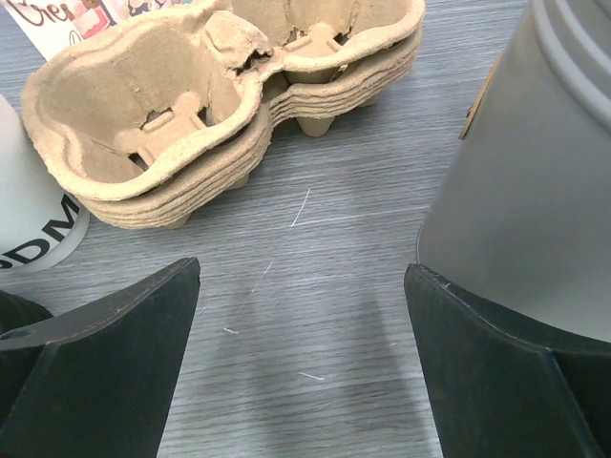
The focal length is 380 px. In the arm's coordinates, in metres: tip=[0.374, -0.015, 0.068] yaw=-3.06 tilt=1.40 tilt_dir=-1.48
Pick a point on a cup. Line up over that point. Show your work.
Cup: at (43, 219)
Going straight down, the gripper lands at: (307, 314)
Offset right in the image: about -0.134 m
Offset up in the image: about 0.039 m
Image right, in the arm's axes = (cos(yaw), sin(yaw)) = (cos(-3.06), sin(-3.06)) = (-0.997, -0.082)
Image up, in the arm's axes = (-sin(yaw), cos(yaw)) = (0.082, -0.997)
Move = offset right * image right + offset up * image up = -0.134 * (-0.997, -0.082) + 0.039 * (0.082, -0.997) = (0.137, -0.028) m
Target = tip + move = (0.374, -0.015) + (0.137, -0.028) = (0.511, -0.043) m
Length of the move = sqrt(0.137^2 + (-0.028)^2) = 0.140 m
Already lined up (within 0.02 m)? 0.140 >= 0.02, so no
